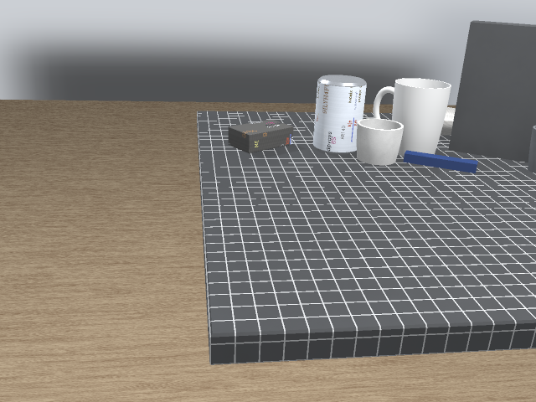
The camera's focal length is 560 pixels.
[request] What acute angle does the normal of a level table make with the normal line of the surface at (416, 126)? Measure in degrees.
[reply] 86°
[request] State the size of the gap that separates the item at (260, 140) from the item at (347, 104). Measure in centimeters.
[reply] 3cm
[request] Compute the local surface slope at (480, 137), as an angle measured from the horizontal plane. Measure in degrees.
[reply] 90°
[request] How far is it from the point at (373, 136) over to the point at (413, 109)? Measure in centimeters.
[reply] 8cm
